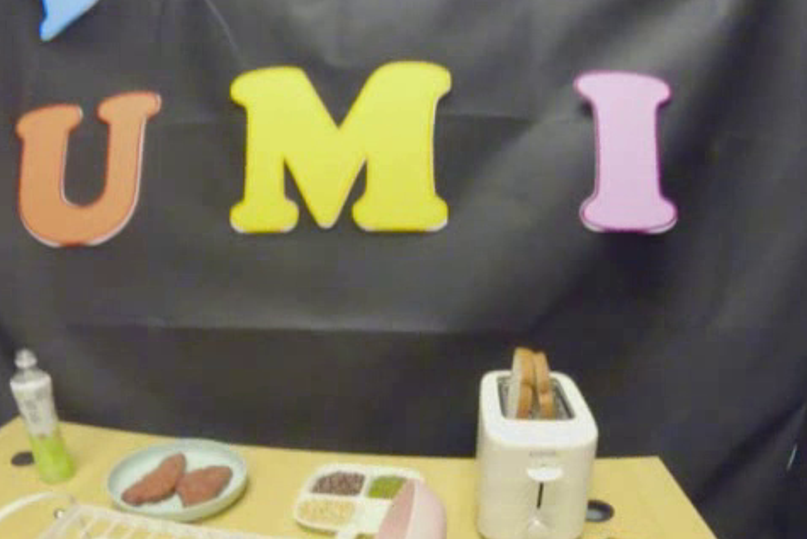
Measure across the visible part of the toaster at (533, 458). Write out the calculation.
Real size: about 12.4 cm
Opposite edges: (476, 458), (593, 458)
Apparent size = 593 - 476 = 117 px
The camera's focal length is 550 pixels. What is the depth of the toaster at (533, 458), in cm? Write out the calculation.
Distance from the camera = focal length * real size / apparent size = 550 * 12.4 / 117 = 58.3 cm
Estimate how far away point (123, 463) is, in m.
0.650
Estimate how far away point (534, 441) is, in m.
0.552
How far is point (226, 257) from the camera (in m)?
0.806
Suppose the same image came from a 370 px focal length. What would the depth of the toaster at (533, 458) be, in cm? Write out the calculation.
Distance from the camera = focal length * real size / apparent size = 370 * 12.4 / 117 = 39.2 cm
